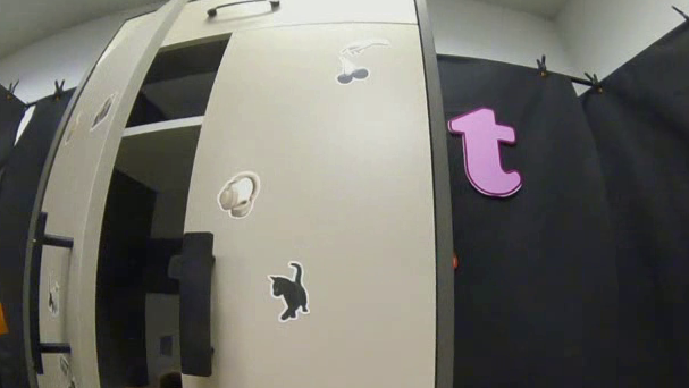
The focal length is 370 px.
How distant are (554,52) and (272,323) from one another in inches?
75.98

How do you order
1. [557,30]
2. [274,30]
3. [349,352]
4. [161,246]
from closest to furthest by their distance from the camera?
1. [349,352]
2. [274,30]
3. [161,246]
4. [557,30]

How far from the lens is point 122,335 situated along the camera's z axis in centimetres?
53.5

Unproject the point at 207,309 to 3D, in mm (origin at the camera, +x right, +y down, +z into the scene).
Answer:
(-117, 104, 273)

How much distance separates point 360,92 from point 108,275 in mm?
528

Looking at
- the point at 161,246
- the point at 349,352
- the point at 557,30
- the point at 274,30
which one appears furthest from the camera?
the point at 557,30

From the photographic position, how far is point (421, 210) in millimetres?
330

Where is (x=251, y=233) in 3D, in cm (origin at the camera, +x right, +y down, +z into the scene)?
(-8.8, 3.9, 33.2)

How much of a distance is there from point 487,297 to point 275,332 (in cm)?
54.7

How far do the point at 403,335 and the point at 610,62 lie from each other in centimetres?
170.5

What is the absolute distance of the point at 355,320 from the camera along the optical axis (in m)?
0.30

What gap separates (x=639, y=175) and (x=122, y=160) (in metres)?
1.09

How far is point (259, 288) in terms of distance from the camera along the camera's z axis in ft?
1.02

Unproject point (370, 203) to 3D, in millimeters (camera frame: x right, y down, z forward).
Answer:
(24, 10, 335)

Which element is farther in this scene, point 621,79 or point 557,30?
point 557,30

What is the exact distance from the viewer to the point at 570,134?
32.72 inches

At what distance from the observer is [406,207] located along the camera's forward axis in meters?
0.33

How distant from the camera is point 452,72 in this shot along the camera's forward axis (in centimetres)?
96.1

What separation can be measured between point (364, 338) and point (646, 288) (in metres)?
0.71

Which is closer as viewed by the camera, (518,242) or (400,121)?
(400,121)

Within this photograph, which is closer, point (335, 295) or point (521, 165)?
point (335, 295)

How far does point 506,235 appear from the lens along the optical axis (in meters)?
0.74

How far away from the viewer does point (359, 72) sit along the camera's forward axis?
398mm
